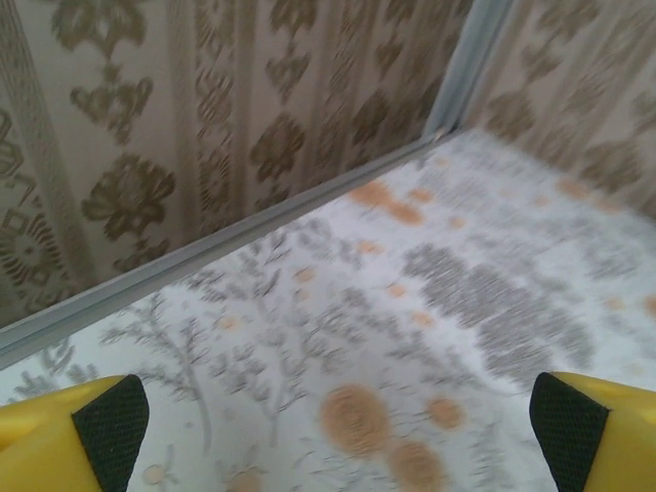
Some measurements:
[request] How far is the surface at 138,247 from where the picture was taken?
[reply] ~315 millimeters
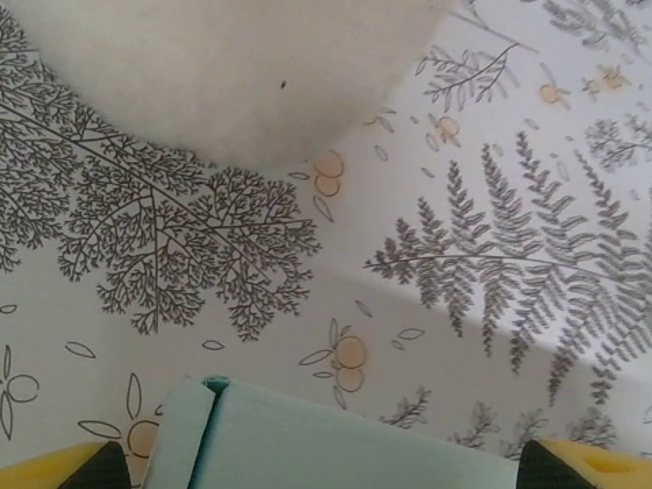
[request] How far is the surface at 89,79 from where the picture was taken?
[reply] ~106 millimeters
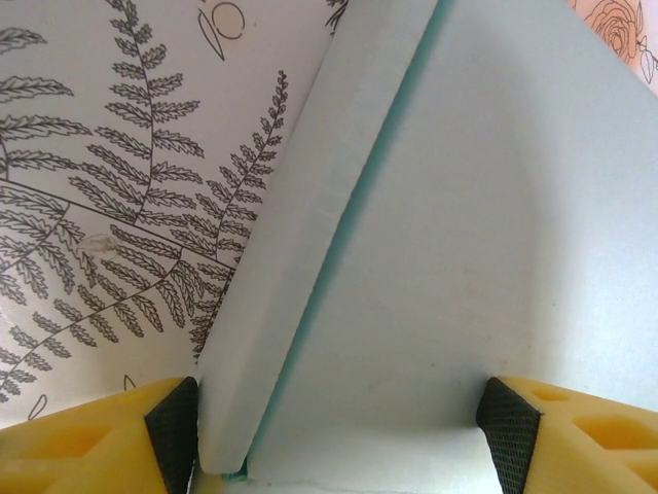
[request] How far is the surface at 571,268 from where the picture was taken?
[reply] ~96 millimeters
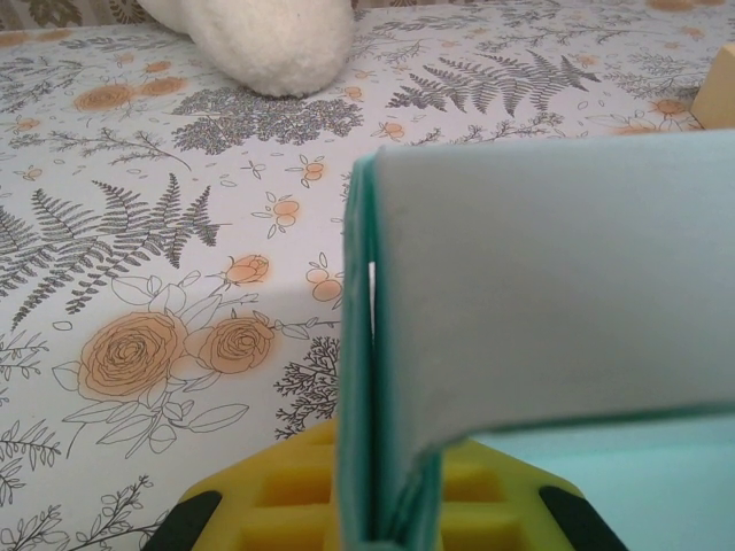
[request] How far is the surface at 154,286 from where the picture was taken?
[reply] ~197 millimeters
